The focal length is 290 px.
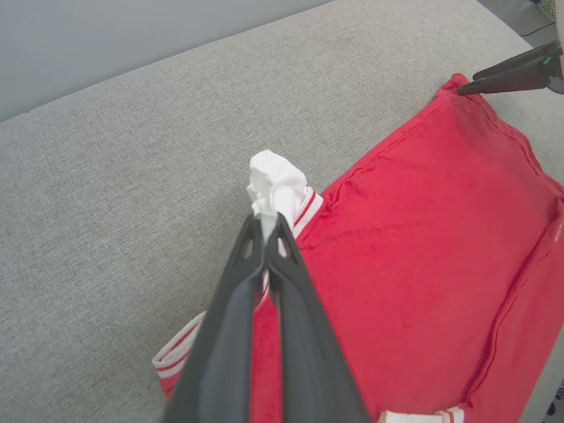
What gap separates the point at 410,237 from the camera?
0.260 metres

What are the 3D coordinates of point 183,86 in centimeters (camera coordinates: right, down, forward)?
(-9.7, -12.3, 26.7)

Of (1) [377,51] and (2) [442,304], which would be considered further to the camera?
(1) [377,51]

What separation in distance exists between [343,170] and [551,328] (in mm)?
245

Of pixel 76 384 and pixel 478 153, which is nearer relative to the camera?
pixel 76 384

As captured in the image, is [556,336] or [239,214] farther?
[556,336]

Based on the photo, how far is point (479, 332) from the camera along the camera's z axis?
0.256m

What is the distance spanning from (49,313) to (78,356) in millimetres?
34

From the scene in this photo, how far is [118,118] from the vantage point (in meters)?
0.236

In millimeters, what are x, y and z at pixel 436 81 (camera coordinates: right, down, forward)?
(188, -160, 358)

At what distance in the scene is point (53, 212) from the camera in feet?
0.628

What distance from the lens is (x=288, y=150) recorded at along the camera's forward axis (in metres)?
0.260

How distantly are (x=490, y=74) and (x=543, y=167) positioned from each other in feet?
0.462

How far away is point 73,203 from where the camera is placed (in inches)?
7.77

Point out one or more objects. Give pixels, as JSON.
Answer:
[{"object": "grey wall", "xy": [56, 53]}]

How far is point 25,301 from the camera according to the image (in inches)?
6.61

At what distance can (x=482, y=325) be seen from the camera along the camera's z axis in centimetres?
25.9

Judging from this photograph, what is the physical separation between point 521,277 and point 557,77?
189 millimetres
